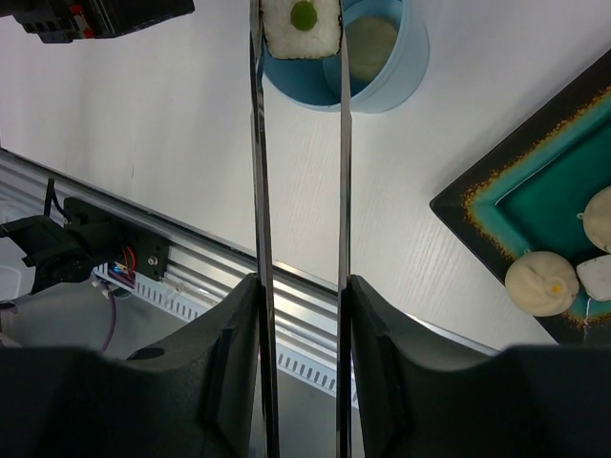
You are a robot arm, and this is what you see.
the beige bun at pixel (372, 43) lateral offset: 6 centimetres right
TCP to the beige bun at pixel (372, 43) along tool axis: 27 centimetres
